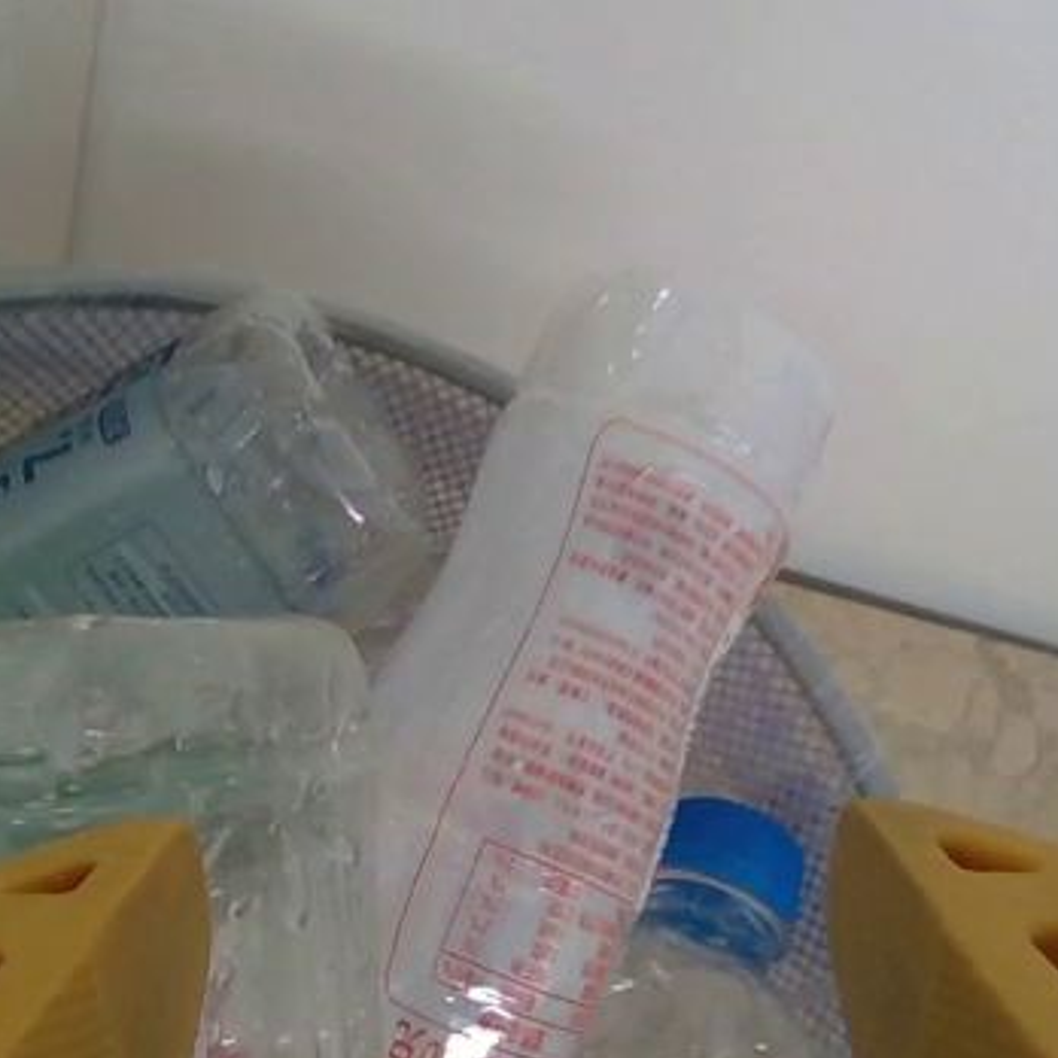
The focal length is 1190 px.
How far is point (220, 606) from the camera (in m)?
0.187
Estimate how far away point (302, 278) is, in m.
0.501
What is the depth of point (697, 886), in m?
0.217
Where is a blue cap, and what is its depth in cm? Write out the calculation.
Location: (725, 843)
Edges: (726, 884), (759, 812)
Apparent size = √((759 − 726)² + (884 − 812)²) = 79 px
Actual size ≈ 1.5 cm
Distance from the camera = focal length × actual size ÷ apparent size = 1190 × 1.5 ÷ 79 = 22.6 cm
